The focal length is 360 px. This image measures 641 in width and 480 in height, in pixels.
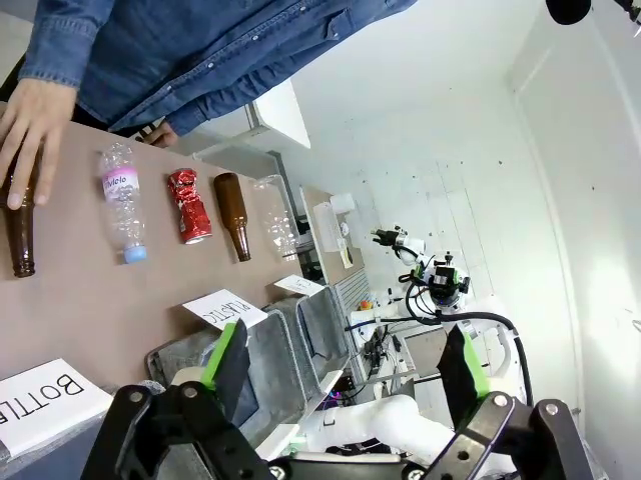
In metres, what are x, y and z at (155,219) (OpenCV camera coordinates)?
(-0.272, -0.043, 0.560)

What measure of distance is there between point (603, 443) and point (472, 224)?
287.9cm

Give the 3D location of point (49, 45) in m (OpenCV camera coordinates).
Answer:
(-0.282, -0.209, 0.259)

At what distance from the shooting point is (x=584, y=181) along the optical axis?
2464 mm

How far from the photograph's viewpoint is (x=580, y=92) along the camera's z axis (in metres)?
2.12

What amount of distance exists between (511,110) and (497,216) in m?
1.10

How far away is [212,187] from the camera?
75.9cm

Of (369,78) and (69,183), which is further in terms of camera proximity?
(369,78)

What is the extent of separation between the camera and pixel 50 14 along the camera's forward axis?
249 millimetres

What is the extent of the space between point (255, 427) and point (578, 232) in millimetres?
3307

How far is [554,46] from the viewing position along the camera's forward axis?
86.29 inches

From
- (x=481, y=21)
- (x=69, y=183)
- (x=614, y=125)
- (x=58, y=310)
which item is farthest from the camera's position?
(x=481, y=21)

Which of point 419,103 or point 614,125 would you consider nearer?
point 614,125

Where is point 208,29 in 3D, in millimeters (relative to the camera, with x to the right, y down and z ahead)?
(-165, -320, 455)

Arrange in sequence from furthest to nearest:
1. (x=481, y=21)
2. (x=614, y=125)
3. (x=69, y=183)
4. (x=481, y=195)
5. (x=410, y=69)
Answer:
(x=481, y=195), (x=410, y=69), (x=481, y=21), (x=614, y=125), (x=69, y=183)

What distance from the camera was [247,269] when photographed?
31.95 inches

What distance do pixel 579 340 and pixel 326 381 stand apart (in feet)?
11.34

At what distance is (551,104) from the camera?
8.452 feet

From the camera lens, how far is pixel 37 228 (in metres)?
0.34

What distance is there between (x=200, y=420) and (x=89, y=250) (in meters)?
0.42

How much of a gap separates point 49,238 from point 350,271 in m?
2.25

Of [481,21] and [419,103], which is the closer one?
[481,21]

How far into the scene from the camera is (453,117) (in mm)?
3289
